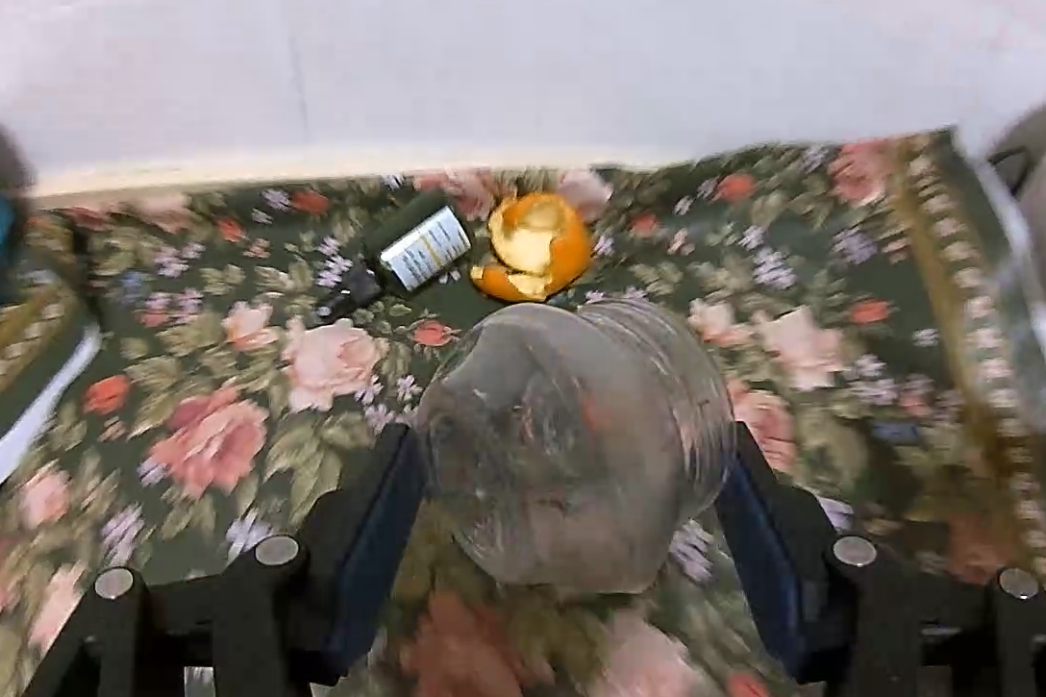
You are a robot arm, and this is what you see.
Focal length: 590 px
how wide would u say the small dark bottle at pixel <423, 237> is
3.8 centimetres
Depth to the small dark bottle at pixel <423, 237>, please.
29.7 centimetres
